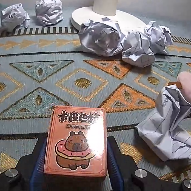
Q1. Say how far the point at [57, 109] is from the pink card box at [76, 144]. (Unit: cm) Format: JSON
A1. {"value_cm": 3.1}

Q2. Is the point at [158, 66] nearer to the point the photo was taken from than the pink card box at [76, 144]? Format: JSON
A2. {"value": false}

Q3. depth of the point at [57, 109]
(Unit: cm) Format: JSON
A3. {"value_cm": 12.1}

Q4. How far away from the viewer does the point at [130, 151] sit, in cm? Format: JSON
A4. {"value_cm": 14.6}

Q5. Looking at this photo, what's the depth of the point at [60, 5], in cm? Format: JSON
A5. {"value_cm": 28.8}

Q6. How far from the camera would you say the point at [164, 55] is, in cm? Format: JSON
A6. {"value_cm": 28.3}

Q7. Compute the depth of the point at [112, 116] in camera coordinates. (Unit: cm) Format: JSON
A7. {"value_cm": 17.1}

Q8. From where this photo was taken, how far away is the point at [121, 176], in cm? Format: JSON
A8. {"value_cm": 7.7}

